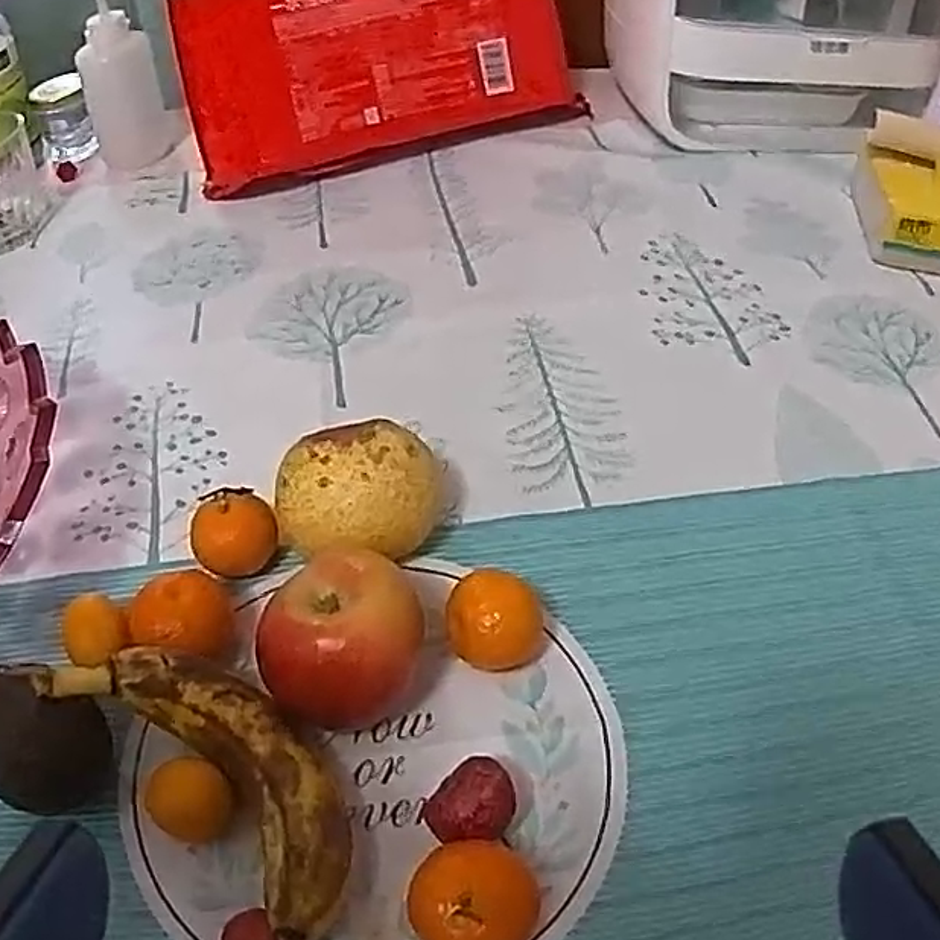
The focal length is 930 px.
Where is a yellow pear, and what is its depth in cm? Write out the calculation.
Pixel: (358, 492)
Edge pixels: (274, 491), (450, 487)
Size in the image = √((450 - 274)² + (491 - 487)²) = 176 px
Actual size ≈ 7.7 cm
Depth = focal length · actual size / size in the image = 930 · 7.7 / 176 = 40.7 cm
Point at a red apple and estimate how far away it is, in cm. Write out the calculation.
Pixel: (341, 631)
Edge pixels: (280, 703), (407, 577)
Size in the image = √((407 - 280)² + (703 - 577)²) = 179 px
Actual size ≈ 6.8 cm
Depth = focal length · actual size / size in the image = 930 · 6.8 / 179 = 35.3 cm
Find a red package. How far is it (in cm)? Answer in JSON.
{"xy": [370, 63], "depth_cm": 57.9}
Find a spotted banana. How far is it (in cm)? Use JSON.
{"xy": [253, 773], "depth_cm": 33.1}
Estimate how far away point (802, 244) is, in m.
0.574
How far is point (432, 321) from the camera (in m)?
0.528
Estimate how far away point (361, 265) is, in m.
0.562
